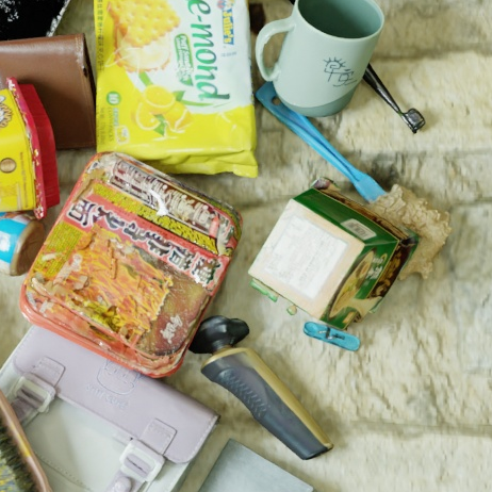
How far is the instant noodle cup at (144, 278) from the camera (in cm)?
92.6
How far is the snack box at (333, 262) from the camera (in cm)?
88.1
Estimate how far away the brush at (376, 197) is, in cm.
95.4
